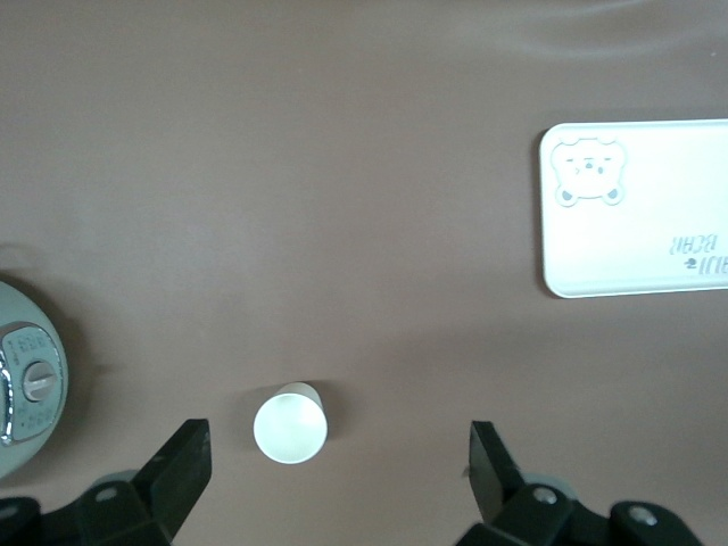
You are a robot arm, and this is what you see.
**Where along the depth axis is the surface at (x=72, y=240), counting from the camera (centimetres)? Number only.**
52.7

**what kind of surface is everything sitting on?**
a smooth, plain greyish-brown surface

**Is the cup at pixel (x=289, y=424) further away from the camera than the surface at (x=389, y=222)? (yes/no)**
no

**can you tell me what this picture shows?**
a view past two black gripper fingers of a small white cylindrical object, a white rectangular item with a bear drawing, and part of a pale rounded appliance with a dial, all on a plain surface.

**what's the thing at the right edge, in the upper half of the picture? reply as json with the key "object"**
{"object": "white rounded rectangular item with a bear face drawn on it"}

